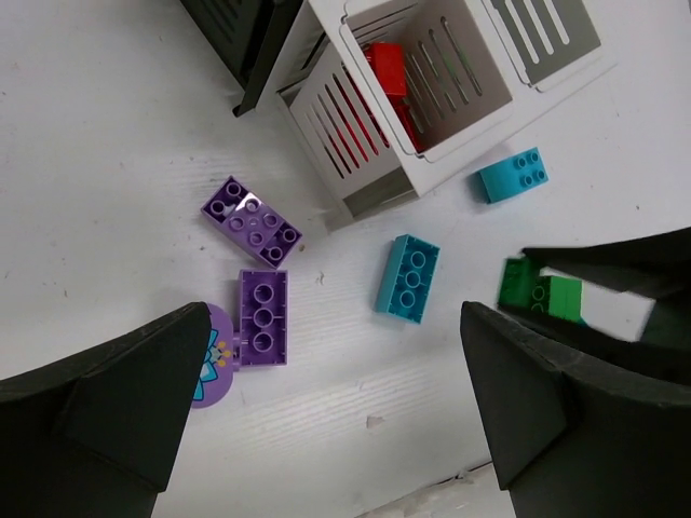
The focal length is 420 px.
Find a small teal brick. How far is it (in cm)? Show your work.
Pixel: (404, 290)
Opposite edges: (397, 316), (417, 238)
Apparent span = √((417 − 397)² + (316 − 238)²) = 81 px
Physical span ≈ 6.2 cm
Depth = focal length × physical span ÷ apparent span = 420 × 6.2 ÷ 81 = 32.1 cm
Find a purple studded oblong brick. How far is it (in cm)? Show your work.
Pixel: (248, 221)
Opposite edges: (214, 194), (287, 254)
Apparent span = √((287 − 214)² + (254 − 194)²) = 94 px
Physical span ≈ 6.3 cm
Depth = focal length × physical span ÷ apparent span = 420 × 6.3 ÷ 94 = 28.1 cm
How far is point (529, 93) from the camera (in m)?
0.240
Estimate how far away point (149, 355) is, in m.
0.108
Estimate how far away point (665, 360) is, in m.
0.168
